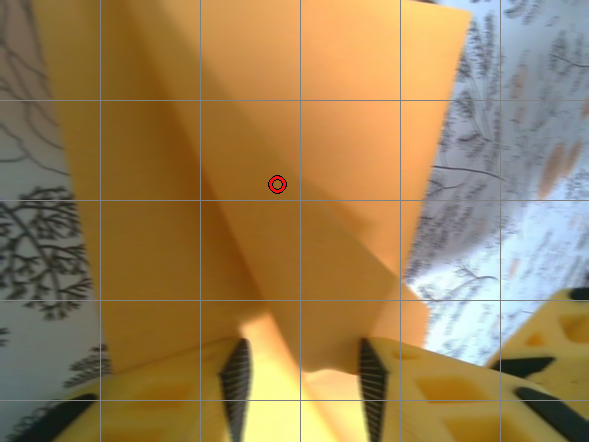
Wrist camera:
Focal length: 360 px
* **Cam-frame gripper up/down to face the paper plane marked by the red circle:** up
